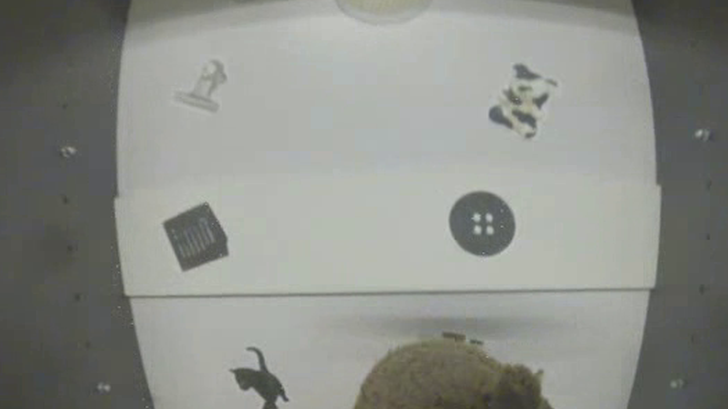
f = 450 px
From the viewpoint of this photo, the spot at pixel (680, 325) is 20.1 cm away.
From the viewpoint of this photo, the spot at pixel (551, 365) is 23.6 cm away.
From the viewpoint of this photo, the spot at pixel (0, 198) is 15.4 cm away.
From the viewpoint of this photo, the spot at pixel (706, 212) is 19.0 cm away.
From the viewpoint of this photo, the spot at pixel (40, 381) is 15.6 cm away.
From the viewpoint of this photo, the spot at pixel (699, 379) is 17.2 cm away.
